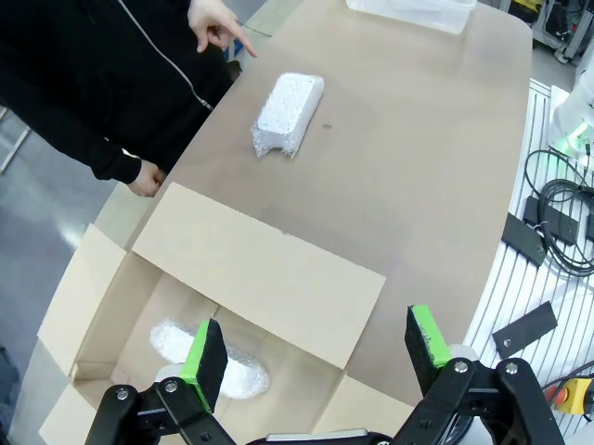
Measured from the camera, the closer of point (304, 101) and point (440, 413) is point (440, 413).
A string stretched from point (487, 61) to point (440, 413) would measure seven hundred seventy-four millimetres.
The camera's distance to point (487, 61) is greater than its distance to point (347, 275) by one hundred ninety-nine millimetres.
